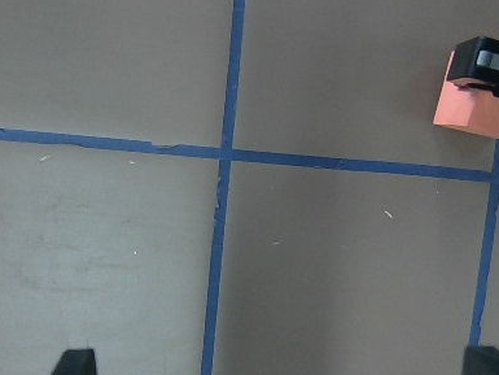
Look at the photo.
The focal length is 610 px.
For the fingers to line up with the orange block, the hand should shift 16cm to the right.
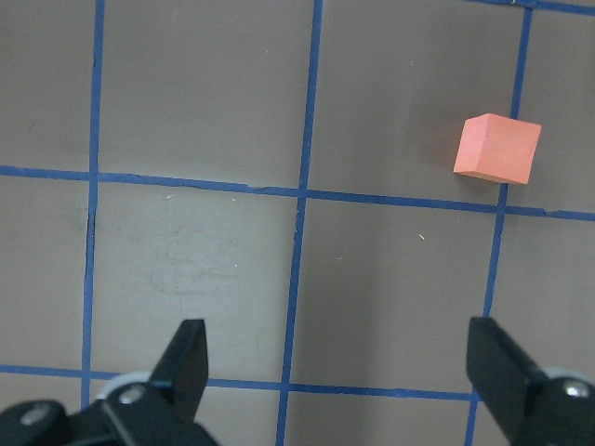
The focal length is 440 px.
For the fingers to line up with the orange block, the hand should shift 18cm to the right.
